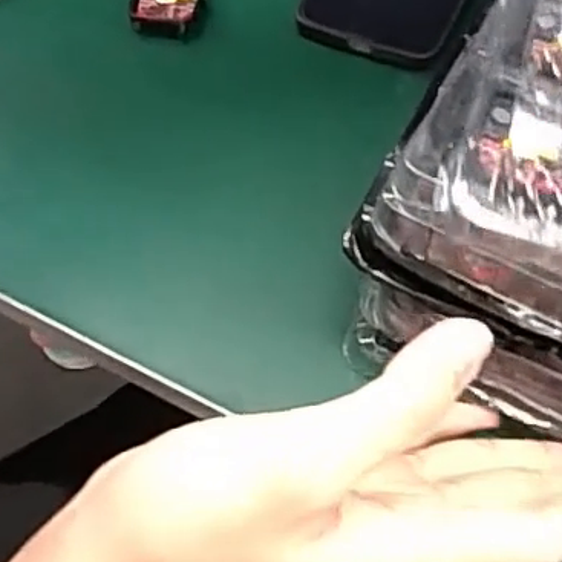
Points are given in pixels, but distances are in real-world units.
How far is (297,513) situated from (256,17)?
0.306 metres

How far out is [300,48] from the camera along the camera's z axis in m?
0.441

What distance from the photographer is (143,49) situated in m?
0.451

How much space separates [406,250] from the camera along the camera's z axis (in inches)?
11.87

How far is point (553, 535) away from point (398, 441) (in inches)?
2.57

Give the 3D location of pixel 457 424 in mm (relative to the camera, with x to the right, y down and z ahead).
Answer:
(64, 52, 316)

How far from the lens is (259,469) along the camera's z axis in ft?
0.742

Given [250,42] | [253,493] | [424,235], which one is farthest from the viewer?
[250,42]

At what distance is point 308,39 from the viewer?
1.450ft

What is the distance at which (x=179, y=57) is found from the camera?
44.8 cm

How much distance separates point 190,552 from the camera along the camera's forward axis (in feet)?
0.758

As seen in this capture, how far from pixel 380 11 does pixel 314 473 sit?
0.286 meters

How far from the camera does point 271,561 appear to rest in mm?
234

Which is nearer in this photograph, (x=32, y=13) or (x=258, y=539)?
(x=258, y=539)

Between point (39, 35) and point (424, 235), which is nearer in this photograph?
point (424, 235)

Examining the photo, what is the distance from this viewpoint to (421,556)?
245mm

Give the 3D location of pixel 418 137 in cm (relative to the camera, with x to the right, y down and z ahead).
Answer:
(4.7, -4.9, 29.3)

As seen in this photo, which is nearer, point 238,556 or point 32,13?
point 238,556

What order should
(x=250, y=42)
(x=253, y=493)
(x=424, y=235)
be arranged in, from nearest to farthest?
(x=253, y=493) < (x=424, y=235) < (x=250, y=42)

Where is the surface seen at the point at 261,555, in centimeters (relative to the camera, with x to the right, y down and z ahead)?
(-0.5, 7.3, 23.3)

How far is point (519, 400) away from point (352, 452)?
0.107 meters

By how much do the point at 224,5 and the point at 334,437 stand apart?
30.4 centimetres

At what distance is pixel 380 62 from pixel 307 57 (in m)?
0.038
